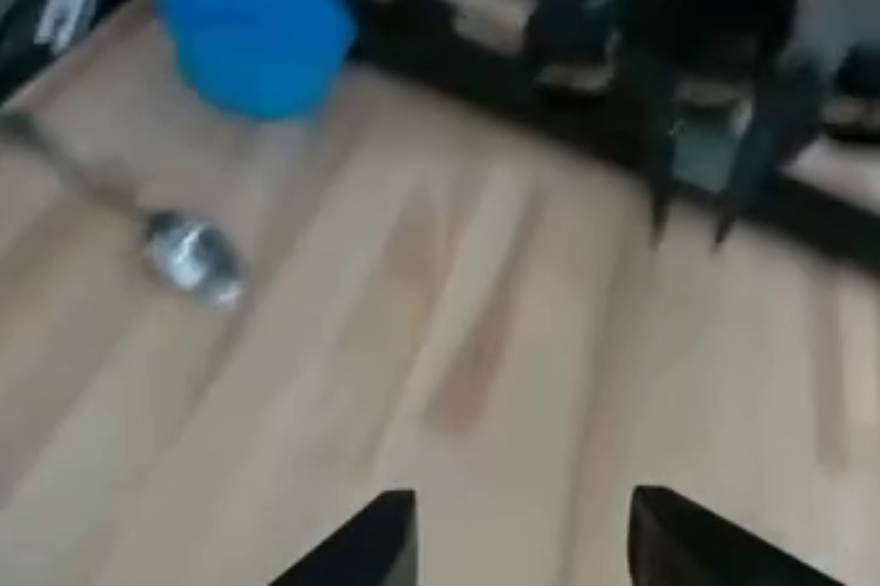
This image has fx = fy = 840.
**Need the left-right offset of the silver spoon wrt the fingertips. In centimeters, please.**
15cm left

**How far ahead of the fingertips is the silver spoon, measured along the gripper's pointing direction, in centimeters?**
about 34cm

